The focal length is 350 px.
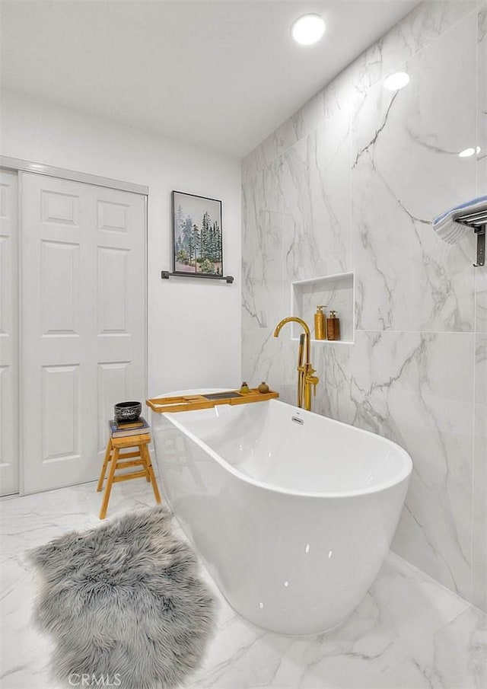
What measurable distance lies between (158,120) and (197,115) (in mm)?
290

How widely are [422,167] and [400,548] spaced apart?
178 cm

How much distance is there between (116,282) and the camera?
2.52m

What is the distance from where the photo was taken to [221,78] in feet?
6.80

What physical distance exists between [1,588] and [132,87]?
272cm

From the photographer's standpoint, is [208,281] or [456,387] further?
[208,281]

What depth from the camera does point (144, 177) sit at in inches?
103

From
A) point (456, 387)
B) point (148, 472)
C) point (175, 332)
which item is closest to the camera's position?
point (456, 387)

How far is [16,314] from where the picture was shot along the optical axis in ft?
7.40

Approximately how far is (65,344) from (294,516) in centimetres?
197

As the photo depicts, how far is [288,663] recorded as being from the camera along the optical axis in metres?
1.13

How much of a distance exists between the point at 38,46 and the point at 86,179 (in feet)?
2.31

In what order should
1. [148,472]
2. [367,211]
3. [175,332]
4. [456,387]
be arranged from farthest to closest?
[175,332], [148,472], [367,211], [456,387]

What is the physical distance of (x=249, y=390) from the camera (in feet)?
8.55

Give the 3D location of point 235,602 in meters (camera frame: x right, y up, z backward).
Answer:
(-0.03, -0.97, -1.31)

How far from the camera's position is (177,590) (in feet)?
4.67

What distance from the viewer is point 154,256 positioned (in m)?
2.66

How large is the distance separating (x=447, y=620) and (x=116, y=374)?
2.25m

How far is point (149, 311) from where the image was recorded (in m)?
2.65

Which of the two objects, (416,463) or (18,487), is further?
(18,487)

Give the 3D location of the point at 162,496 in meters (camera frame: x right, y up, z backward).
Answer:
(-0.53, -1.00, -2.28)

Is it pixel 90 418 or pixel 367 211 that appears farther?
pixel 90 418

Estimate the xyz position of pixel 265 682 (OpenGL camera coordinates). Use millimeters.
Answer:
(67, -1040, -1071)
